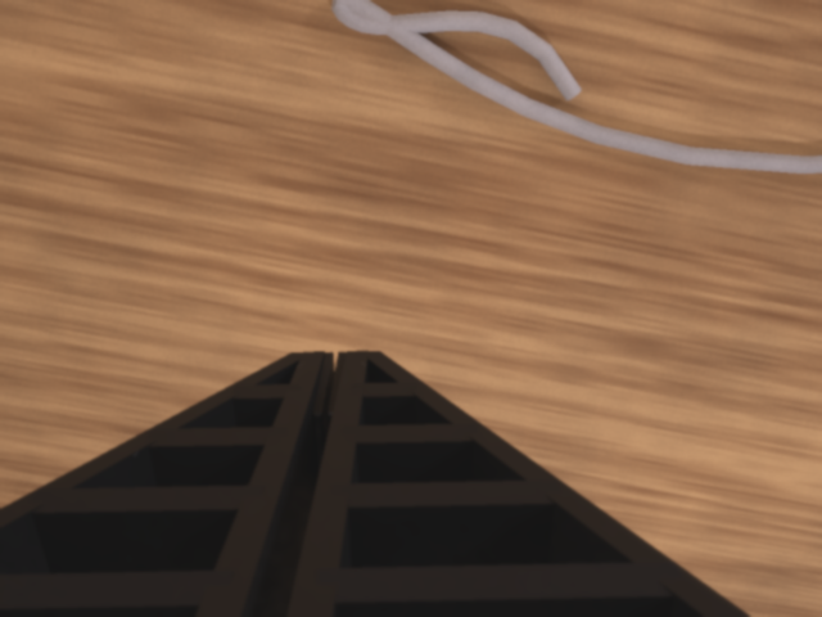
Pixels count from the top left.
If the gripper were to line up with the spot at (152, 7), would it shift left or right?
Left, judging by the image.
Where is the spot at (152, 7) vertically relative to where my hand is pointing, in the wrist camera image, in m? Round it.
Roughly 0.05 meters up.
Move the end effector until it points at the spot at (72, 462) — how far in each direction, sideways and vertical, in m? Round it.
Slide 0.12 meters left and 0.10 meters down.
